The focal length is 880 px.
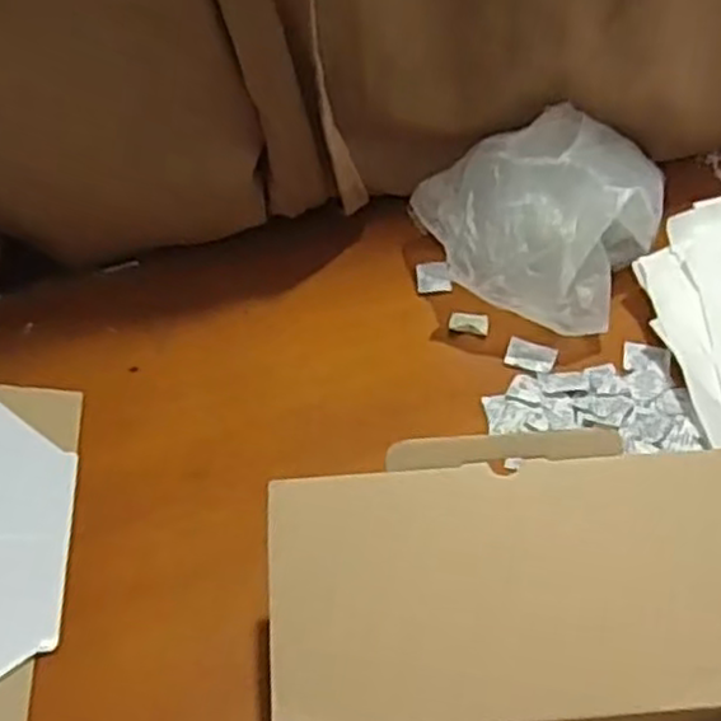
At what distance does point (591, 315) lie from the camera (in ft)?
2.29

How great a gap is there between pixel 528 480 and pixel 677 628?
0.385 ft

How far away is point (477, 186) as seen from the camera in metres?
0.71

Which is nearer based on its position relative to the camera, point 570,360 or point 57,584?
point 57,584

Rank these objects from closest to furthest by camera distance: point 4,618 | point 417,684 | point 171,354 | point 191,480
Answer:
point 417,684 < point 4,618 < point 191,480 < point 171,354

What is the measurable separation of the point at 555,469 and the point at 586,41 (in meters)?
0.37

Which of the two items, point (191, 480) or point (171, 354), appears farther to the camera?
point (171, 354)

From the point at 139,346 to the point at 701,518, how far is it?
19.42 inches

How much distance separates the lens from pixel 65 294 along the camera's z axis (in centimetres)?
81.5

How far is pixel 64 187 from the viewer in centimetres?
72.7

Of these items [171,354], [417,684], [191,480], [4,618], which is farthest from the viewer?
[171,354]

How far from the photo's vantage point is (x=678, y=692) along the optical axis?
1.475 feet

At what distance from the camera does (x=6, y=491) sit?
672mm

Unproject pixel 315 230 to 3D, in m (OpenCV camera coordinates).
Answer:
(-0.040, -0.120, 0.843)

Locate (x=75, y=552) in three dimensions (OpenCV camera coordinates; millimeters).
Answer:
(-205, 141, 654)

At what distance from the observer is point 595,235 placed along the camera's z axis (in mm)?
677

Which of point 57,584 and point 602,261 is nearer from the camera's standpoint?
point 57,584

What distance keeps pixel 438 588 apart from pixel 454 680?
5.2 centimetres

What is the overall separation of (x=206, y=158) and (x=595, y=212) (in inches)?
12.14

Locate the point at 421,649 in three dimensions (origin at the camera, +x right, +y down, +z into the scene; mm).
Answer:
(34, 164, 486)

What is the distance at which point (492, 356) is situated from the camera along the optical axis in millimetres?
734

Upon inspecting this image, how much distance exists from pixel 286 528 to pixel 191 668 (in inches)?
6.81

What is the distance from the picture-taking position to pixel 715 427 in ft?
2.12
